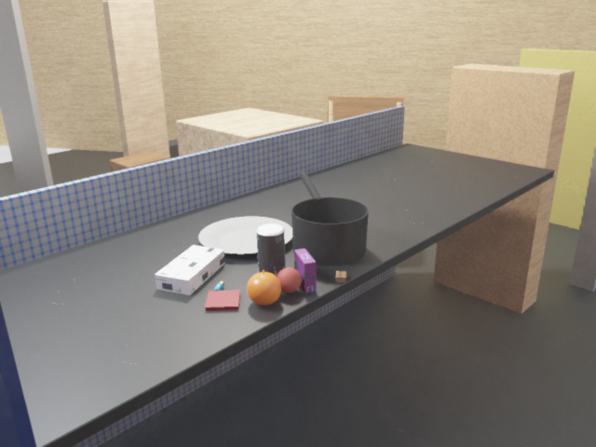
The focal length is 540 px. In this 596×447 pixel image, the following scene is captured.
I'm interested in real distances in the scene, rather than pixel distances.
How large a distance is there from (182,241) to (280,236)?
384mm

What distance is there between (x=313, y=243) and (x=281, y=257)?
4.19 inches

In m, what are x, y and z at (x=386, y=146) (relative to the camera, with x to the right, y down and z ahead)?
(0.405, -0.354, 2.490)

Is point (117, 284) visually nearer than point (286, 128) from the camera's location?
Yes

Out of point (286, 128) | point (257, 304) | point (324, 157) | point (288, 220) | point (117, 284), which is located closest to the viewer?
point (257, 304)

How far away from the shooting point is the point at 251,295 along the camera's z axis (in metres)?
1.16

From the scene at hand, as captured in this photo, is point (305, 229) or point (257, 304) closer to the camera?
point (257, 304)

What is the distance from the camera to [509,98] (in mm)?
2225

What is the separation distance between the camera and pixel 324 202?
59.09 inches

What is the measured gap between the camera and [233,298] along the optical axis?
3.924 feet

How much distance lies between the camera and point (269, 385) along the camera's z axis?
2.03 m

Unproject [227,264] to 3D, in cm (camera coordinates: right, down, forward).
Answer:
(-17.9, 10.5, 137.4)

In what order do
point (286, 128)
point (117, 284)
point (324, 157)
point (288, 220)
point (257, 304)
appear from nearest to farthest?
point (257, 304), point (117, 284), point (288, 220), point (324, 157), point (286, 128)

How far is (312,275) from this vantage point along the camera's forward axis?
1222mm

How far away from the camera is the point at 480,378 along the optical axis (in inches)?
80.54

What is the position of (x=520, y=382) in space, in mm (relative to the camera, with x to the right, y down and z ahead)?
(831, 594, 2022)

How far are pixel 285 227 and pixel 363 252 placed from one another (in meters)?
0.26

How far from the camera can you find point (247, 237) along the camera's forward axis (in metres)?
1.52

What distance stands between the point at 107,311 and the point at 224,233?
461 millimetres

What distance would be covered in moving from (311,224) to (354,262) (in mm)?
154

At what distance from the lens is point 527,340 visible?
227.2 centimetres

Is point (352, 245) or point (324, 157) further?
point (324, 157)

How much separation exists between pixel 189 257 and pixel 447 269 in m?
1.69
